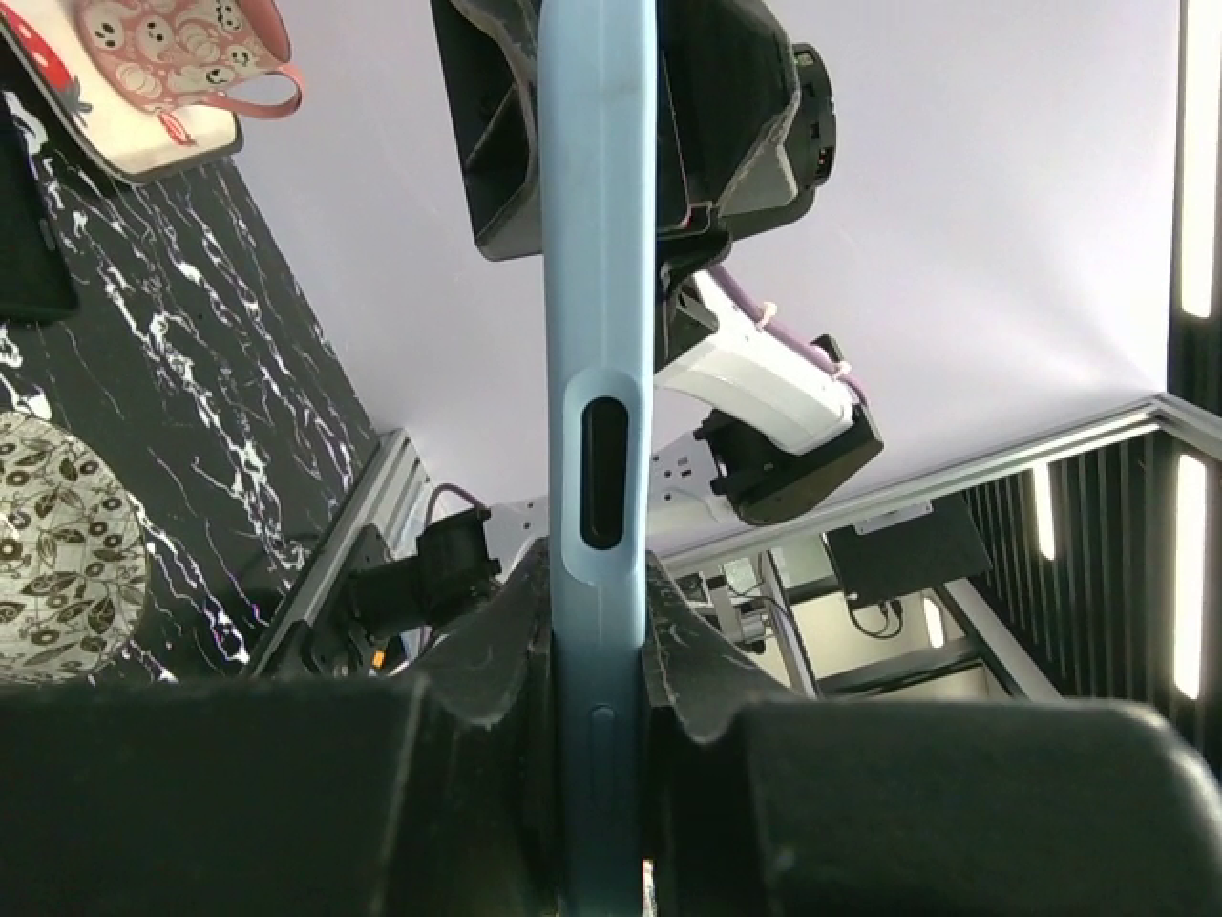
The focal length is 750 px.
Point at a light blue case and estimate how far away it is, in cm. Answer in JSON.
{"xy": [596, 42], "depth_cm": 7.4}
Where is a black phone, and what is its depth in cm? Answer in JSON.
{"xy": [35, 281], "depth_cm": 41.6}
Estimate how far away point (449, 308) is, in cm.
85.6
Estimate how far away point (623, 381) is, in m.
0.084
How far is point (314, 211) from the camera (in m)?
0.797
